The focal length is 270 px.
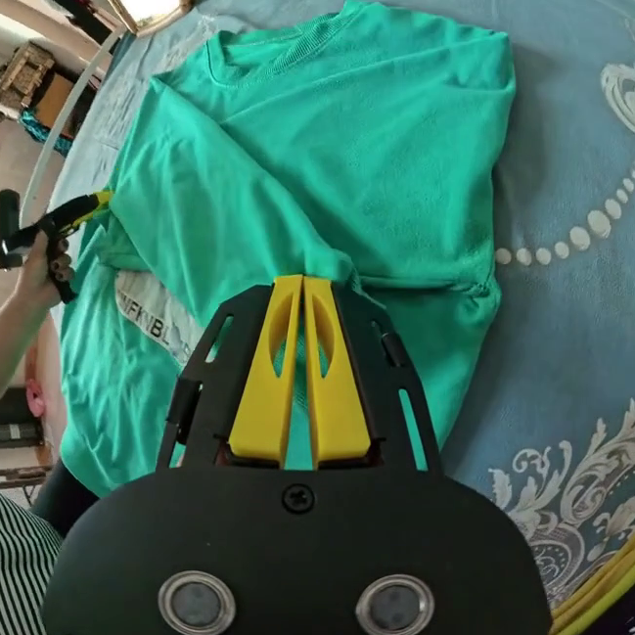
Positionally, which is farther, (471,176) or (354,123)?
(354,123)

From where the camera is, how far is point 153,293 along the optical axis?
1.002 ft

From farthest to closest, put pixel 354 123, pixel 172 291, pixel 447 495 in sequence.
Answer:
pixel 172 291, pixel 354 123, pixel 447 495

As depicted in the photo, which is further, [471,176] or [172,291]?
[172,291]

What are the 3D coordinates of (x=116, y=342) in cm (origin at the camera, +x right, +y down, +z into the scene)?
(-29.5, 4.5, 34.0)

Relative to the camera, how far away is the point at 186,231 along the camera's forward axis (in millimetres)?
254

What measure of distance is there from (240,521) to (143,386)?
31.6 centimetres

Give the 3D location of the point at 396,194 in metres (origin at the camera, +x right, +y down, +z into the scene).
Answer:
(0.058, -0.087, 0.179)

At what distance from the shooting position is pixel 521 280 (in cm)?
15.6

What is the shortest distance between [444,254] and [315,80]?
0.227 metres

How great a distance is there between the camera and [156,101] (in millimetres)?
347

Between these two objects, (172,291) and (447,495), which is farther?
(172,291)

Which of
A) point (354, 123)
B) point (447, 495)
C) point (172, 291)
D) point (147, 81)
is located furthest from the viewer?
point (147, 81)

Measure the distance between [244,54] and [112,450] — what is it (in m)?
0.616

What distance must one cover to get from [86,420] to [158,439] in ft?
0.693

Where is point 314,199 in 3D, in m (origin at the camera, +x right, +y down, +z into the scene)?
(-0.002, -0.095, 0.209)

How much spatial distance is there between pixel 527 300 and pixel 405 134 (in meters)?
0.151

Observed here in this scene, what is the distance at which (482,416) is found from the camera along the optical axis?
0.532 feet

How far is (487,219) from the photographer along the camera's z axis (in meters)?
0.156

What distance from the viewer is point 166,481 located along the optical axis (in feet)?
0.154

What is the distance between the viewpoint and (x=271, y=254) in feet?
0.657

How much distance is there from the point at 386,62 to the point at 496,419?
30.9 cm

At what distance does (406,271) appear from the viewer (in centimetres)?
17.3
